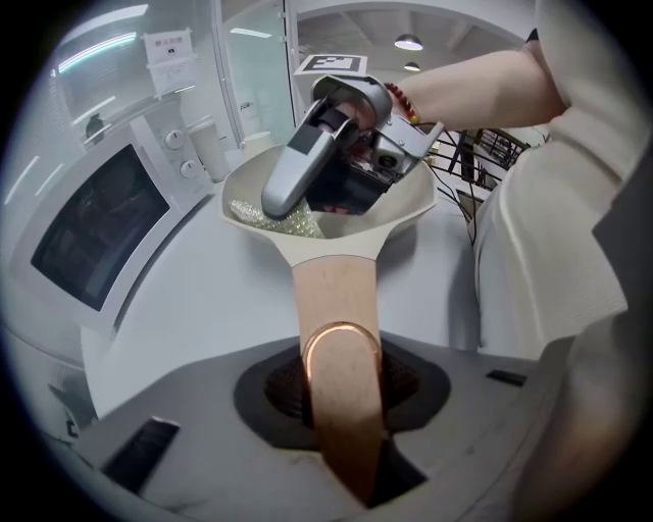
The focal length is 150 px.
Input: So how far away from us is pixel x=368, y=380 in this picture?
Output: 7.0 centimeters
Input: So how far away from us is the scrubber @ x=298, y=222 in this picture?
Output: 12.3 centimeters
Input: So how far away from us is the handle @ x=339, y=306 in this picture?
Output: 8.7 centimeters
